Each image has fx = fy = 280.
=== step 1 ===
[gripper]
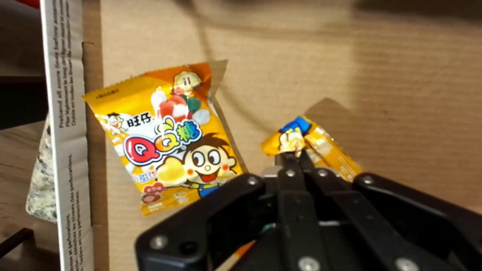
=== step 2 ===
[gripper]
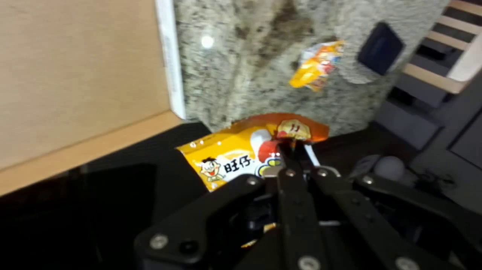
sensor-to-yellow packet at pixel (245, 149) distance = 15.9 cm
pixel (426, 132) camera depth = 262.8 cm
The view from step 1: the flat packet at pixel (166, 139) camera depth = 20.3 cm
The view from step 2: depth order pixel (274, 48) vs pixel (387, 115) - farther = pixel (387, 115)
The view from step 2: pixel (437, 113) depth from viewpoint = 296.9 cm
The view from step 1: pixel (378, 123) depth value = 22.7 cm
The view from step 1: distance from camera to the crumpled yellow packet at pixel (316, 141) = 16.2 cm
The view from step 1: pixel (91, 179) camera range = 23.1 cm
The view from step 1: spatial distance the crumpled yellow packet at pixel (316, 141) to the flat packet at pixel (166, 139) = 10.8 cm
